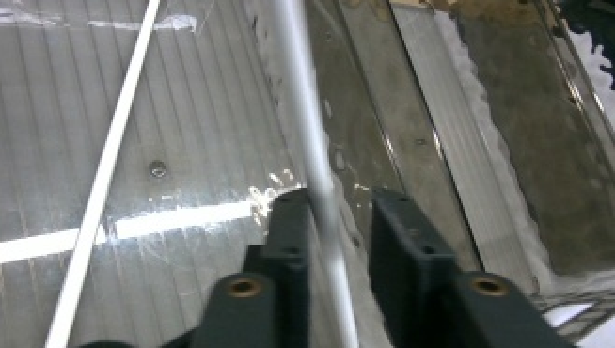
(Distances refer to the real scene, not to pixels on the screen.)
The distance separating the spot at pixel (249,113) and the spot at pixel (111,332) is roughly thirteen centimetres.
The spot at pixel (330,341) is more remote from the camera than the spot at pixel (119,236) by three centimetres.
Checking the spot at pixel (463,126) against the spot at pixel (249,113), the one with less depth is the spot at pixel (249,113).
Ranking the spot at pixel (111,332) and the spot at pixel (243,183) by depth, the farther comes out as the spot at pixel (243,183).
